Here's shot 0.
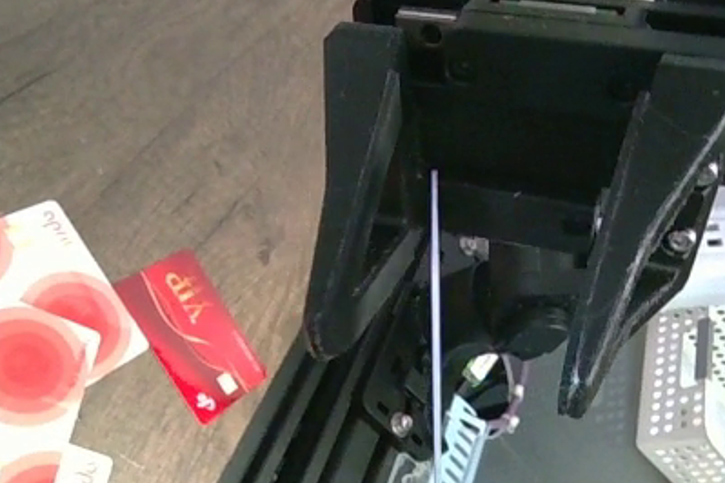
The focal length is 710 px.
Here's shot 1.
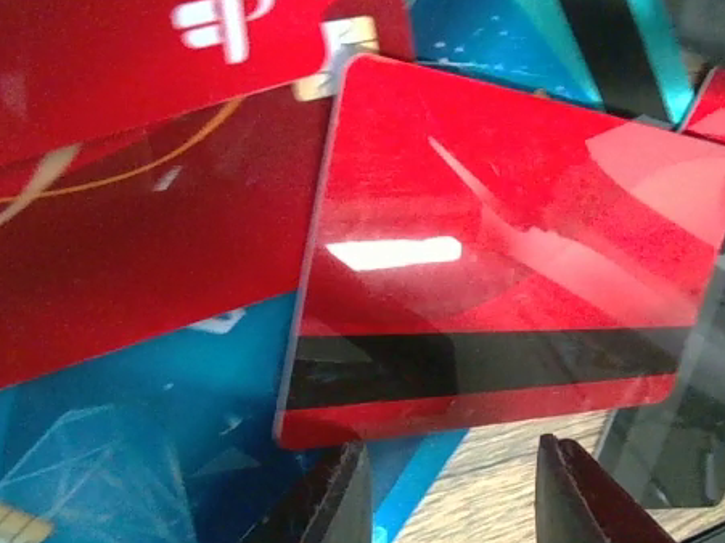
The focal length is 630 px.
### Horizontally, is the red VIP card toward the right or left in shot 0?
Left.

